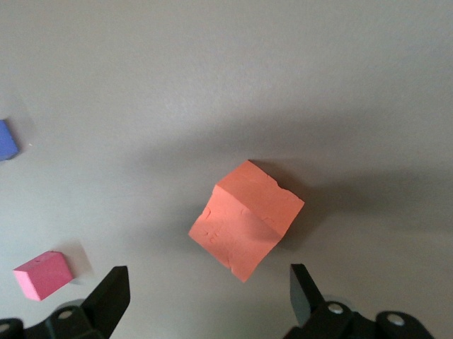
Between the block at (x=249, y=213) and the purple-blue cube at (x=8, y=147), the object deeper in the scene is the purple-blue cube.
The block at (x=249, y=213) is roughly 5.5cm across.
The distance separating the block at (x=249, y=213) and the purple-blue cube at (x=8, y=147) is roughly 36.1cm.
